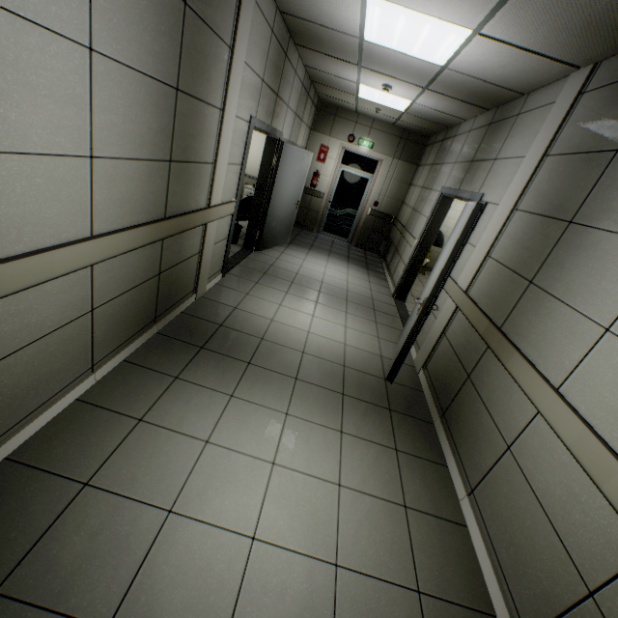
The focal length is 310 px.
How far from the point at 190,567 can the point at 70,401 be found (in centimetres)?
138

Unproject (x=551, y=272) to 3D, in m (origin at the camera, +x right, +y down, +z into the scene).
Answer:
(1.78, -0.27, 2.27)

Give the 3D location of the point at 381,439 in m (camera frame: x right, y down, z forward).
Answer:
(0.65, 1.16, 2.74)

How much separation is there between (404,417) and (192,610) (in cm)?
225

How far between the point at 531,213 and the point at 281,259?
173 inches

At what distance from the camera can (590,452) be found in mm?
1551

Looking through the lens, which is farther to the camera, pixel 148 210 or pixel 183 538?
pixel 148 210

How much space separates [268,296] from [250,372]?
178 centimetres

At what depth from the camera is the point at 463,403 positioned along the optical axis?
2814 millimetres

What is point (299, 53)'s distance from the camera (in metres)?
4.77

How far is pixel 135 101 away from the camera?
188 centimetres

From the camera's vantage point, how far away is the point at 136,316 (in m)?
2.69

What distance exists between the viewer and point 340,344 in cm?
400

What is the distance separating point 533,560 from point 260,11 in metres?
4.90

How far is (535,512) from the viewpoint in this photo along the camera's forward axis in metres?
1.78

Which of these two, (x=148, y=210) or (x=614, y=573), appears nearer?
(x=614, y=573)

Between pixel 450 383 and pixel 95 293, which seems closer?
pixel 95 293

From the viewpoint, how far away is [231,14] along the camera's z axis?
260 cm

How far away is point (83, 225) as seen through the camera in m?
1.79

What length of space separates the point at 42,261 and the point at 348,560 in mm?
2334

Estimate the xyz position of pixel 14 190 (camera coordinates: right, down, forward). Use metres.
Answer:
(-1.29, -0.52, 1.35)

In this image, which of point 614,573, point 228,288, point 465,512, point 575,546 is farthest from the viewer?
point 228,288

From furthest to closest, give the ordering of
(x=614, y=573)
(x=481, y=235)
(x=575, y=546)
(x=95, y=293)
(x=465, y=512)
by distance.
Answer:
(x=481, y=235) > (x=465, y=512) > (x=95, y=293) > (x=575, y=546) > (x=614, y=573)
